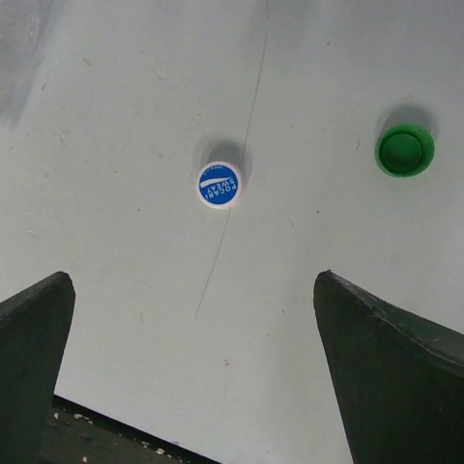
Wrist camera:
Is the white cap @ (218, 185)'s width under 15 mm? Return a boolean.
False
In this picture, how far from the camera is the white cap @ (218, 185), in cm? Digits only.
25.8
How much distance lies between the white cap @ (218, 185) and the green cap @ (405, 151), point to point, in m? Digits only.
0.111
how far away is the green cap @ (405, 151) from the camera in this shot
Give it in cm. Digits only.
24.2
